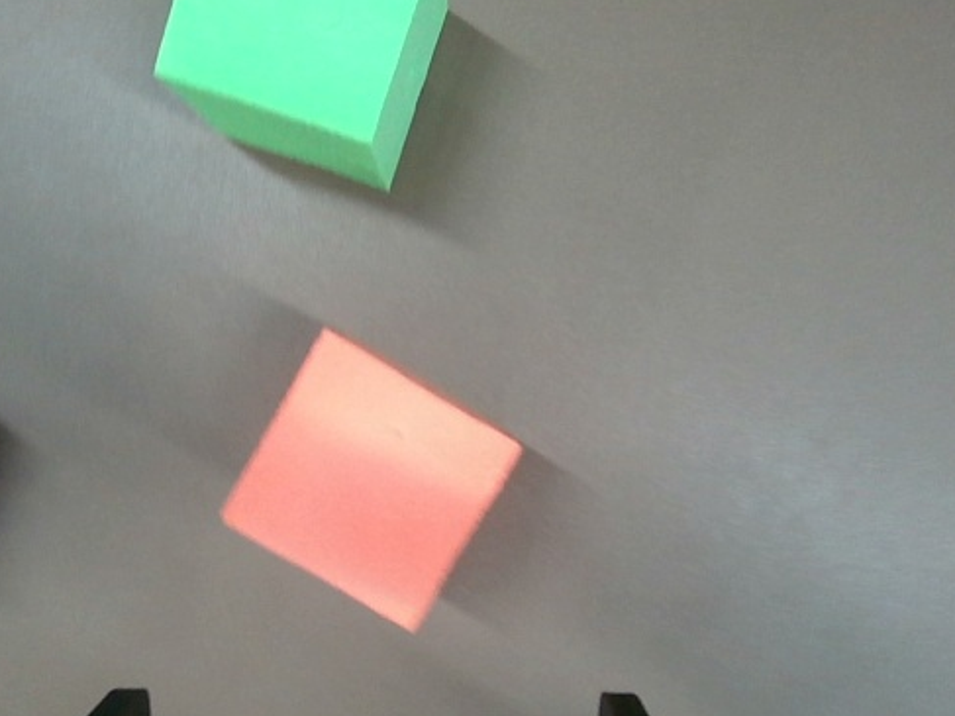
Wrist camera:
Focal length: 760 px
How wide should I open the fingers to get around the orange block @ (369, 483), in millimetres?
62 millimetres.

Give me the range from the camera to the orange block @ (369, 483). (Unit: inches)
8.1 inches.

